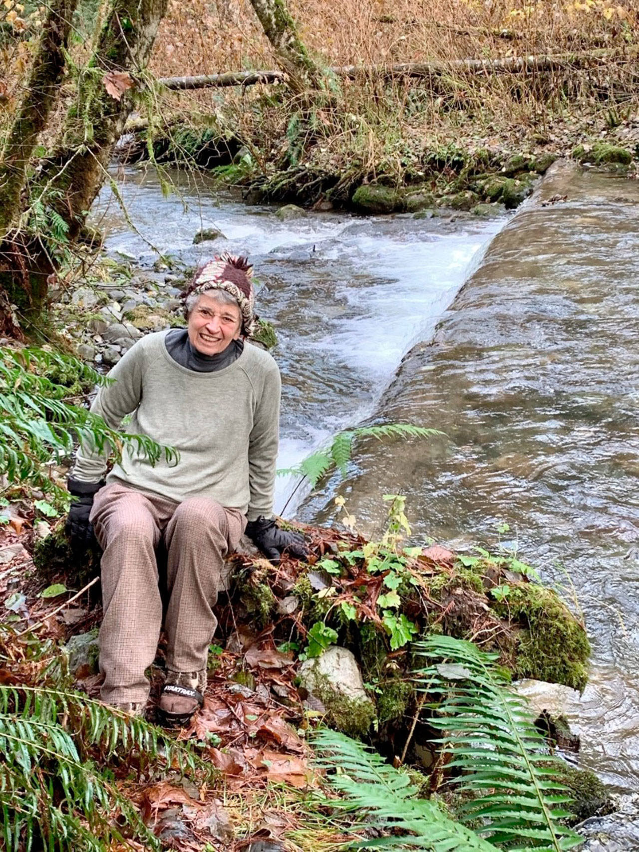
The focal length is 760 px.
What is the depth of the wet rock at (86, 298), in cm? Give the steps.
Endpoints: (71, 298), (99, 298)
Real size ≈ 30.8 cm
Apparent size = 99 - 71 = 28 px
Distance from the camera = focal length * real size / apparent size = 760 * 30.8 / 28 = 836.0 cm
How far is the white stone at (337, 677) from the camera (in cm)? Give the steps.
Endpoints: (297, 673), (361, 674)
Real size ≈ 25.0 cm
Apparent size = sqrt((361 - 297)^2 + (674 - 673)^2) = 64 px
Distance from the camera = focal length * real size / apparent size = 760 * 25.0 / 64 = 296.9 cm
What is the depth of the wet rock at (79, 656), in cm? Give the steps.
Endpoints: (81, 633), (81, 677)
Real size ≈ 16.5 cm
Apparent size = 677 - 633 = 44 px
Distance from the camera = focal length * real size / apparent size = 760 * 16.5 / 44 = 285.0 cm
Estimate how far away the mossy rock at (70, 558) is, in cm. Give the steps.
Endpoints: (32, 557), (100, 557)
Real size ≈ 29.0 cm
Apparent size = 100 - 32 = 68 px
Distance from the camera = focal length * real size / apparent size = 760 * 29.0 / 68 = 324.1 cm
